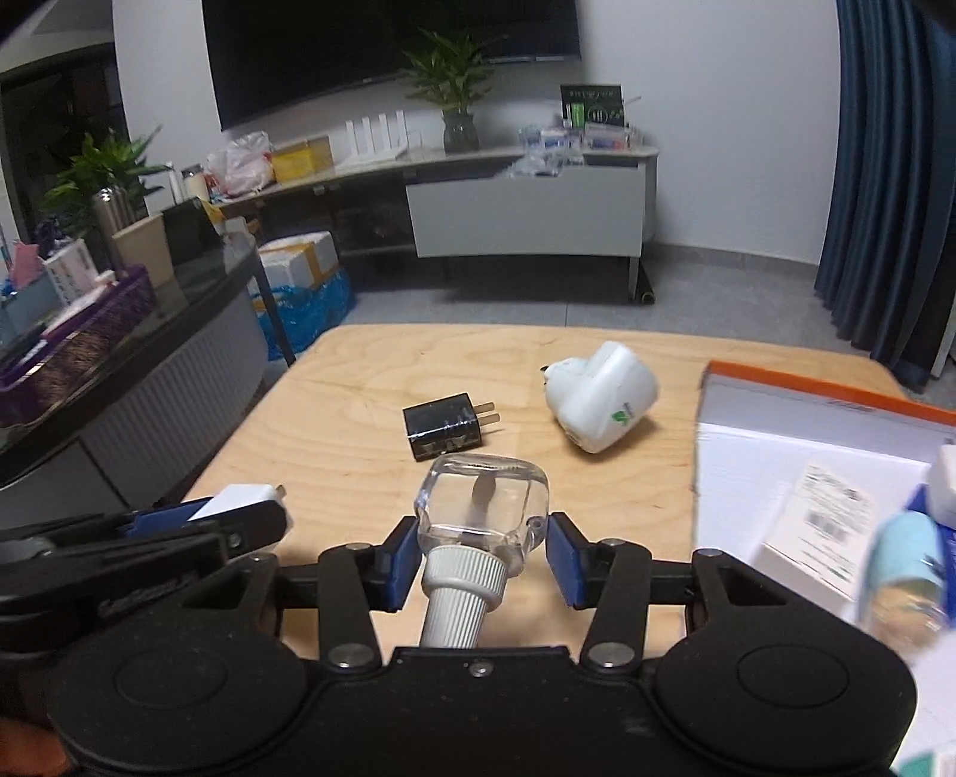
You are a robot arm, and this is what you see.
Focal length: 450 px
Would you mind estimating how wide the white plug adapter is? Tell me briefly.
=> About 2.4 inches, judging by the image.
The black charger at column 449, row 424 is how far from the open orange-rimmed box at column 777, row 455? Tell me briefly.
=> Around 8.5 inches, point to point.
